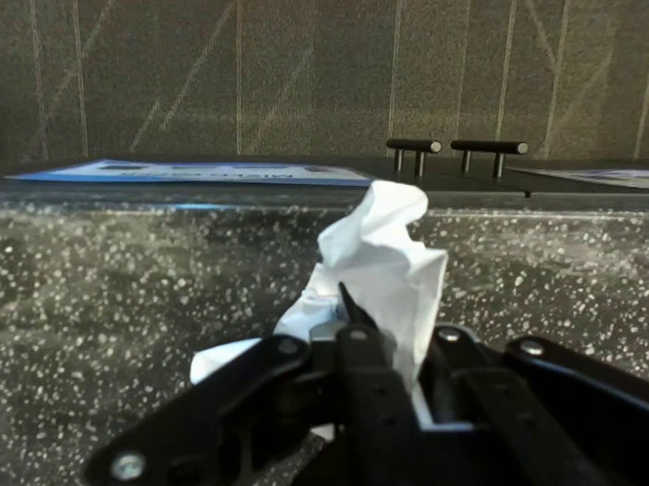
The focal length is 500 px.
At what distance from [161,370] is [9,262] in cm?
9.8

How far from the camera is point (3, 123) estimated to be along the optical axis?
0.926 m

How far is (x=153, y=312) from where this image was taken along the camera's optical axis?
0.177 meters

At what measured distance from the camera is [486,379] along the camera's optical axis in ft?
0.366

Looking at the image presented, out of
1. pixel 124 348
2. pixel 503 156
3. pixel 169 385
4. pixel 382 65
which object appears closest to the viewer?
pixel 169 385

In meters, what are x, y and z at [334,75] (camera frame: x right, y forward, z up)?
(0.019, 0.993, 0.334)

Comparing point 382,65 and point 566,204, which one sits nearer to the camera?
point 566,204

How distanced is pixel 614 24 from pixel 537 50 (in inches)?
6.26

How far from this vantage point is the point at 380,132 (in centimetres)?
103.1

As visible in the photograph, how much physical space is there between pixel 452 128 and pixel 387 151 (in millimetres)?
142

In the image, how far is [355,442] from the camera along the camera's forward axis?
0.084 meters

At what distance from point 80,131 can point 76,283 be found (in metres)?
0.903

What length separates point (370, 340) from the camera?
0.125 metres

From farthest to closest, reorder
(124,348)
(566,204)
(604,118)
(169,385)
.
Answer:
(604,118), (566,204), (124,348), (169,385)

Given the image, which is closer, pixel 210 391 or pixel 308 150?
pixel 210 391

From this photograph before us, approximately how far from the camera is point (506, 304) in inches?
7.60

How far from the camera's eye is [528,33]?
1.028 meters

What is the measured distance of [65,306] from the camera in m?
0.173

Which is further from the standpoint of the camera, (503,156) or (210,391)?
(503,156)

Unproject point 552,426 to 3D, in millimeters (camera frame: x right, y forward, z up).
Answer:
(41, 93, -33)

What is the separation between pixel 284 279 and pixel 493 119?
98.6 cm

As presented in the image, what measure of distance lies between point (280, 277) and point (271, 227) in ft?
0.062

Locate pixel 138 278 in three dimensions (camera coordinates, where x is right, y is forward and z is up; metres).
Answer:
(-0.067, 0.174, -0.013)
